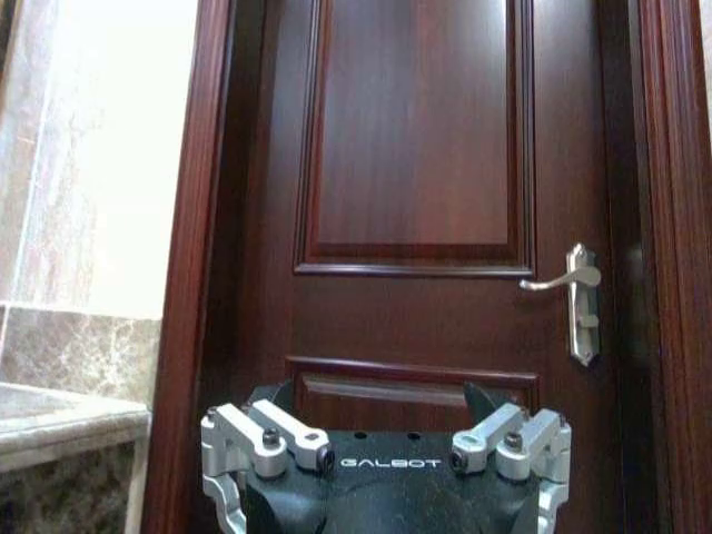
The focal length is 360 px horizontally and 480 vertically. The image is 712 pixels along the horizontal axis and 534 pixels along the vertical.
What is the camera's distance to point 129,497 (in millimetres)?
602

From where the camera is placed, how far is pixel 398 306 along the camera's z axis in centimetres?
66.3

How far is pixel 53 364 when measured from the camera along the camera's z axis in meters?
0.671

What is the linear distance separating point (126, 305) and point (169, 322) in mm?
118

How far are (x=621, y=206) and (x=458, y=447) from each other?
1.928 ft

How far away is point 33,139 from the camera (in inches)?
31.10

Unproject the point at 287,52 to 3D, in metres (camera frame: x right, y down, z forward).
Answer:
(-0.166, -0.360, 0.799)

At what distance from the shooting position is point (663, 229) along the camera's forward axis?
487mm

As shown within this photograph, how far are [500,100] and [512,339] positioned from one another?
1.096 feet

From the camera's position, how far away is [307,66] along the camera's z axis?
783mm

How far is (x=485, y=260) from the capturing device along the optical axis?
641 mm

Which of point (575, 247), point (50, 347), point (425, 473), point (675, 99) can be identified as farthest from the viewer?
point (50, 347)

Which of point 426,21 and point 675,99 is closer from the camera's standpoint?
point 675,99

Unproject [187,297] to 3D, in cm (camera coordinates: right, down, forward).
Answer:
(-30.6, 3.6, 63.0)

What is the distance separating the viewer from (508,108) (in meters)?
0.674

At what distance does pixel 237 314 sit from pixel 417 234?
0.373 meters

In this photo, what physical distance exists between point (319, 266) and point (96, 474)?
43.3cm

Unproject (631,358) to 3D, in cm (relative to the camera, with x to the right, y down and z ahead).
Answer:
(39.3, 9.7, 52.8)

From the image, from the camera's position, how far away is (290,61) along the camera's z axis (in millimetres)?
793

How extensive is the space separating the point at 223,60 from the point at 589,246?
71.0cm

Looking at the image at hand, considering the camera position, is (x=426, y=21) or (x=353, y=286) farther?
(x=426, y=21)

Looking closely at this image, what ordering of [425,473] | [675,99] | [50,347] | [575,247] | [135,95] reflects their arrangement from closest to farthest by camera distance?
[425,473] < [675,99] < [575,247] < [50,347] < [135,95]

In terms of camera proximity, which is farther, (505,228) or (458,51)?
(458,51)
